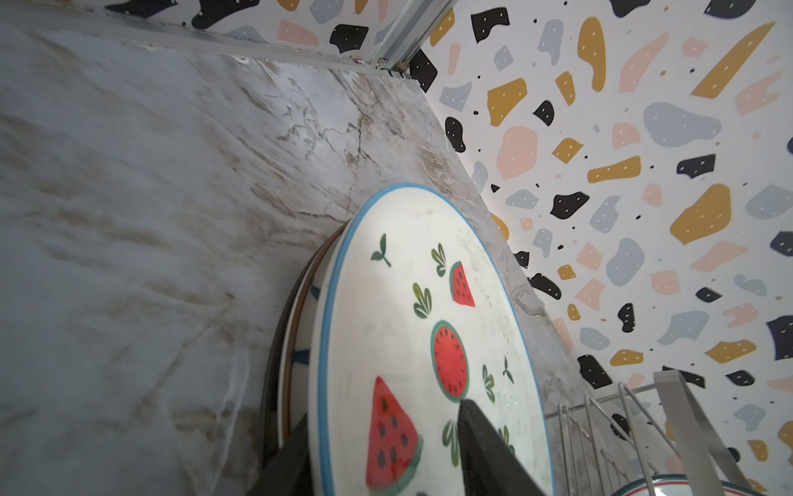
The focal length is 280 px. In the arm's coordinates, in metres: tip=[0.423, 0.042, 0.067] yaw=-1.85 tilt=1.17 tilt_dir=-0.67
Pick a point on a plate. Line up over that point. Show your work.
Plate: at (419, 343)
Where the gripper would land: (308, 430)
Offset right in the picture ~ 0.038 m
Offset up in the picture ~ 0.036 m
Picture right, in the arm's axes = (cos(yaw), sin(yaw)) = (cos(-1.85), sin(-1.85)) = (-0.276, -0.961)
Picture up, in the arm's axes = (-sin(yaw), cos(yaw)) = (0.961, -0.276)
Move = offset right * picture right + offset up * picture up = 0.038 * (-0.276, -0.961) + 0.036 * (0.961, -0.276) = (0.024, -0.046) m
Target = tip + move = (0.423, 0.042) + (0.024, -0.046) = (0.447, -0.004) m
Length of the move = sqrt(0.024**2 + (-0.046)**2) = 0.052 m
Lined up to begin with (within 0.02 m)? 0.052 >= 0.02, so no
